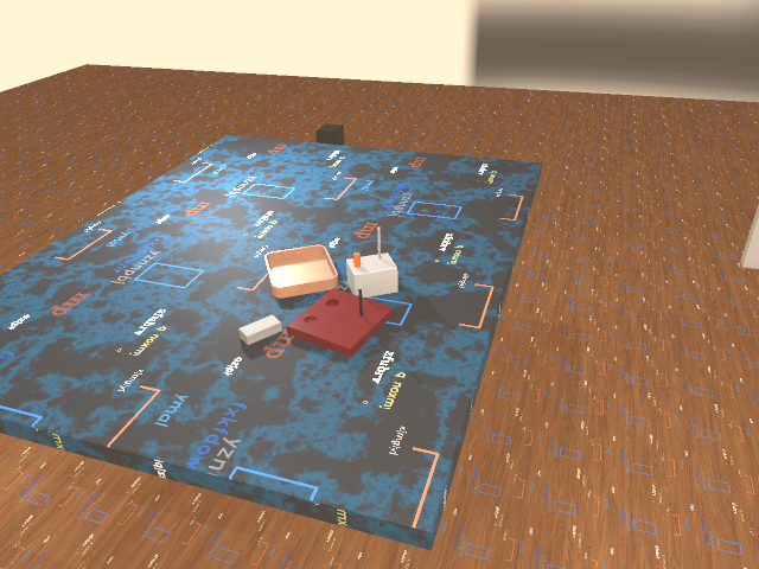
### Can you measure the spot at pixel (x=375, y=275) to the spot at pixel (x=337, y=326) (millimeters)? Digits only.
106

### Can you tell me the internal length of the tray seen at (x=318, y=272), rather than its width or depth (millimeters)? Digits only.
103

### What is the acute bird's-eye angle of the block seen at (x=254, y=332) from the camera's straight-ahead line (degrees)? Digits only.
54

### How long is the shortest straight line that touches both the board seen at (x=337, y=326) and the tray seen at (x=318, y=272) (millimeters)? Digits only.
16

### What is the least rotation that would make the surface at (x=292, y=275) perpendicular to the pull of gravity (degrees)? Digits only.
0

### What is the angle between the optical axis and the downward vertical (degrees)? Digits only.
58

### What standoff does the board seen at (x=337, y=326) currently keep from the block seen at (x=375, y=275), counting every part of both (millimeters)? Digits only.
6

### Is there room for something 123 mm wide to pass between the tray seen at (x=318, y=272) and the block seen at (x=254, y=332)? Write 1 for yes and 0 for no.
0

